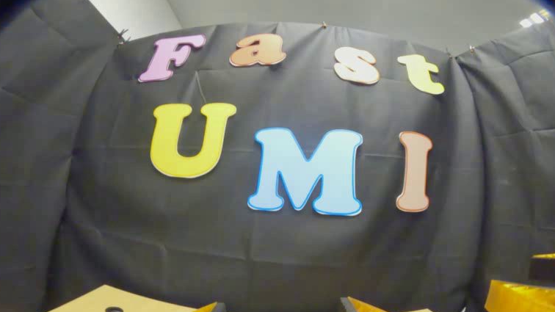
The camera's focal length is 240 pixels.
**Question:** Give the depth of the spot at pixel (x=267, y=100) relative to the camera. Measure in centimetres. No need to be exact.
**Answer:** 89

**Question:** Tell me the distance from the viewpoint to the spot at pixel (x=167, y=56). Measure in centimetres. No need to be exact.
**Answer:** 96

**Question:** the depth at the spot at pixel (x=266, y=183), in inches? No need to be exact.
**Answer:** 32

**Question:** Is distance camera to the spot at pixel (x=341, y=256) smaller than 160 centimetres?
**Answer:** yes

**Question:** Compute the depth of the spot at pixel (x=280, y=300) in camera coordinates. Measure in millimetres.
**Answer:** 685

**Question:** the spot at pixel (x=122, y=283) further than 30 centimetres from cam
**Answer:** yes

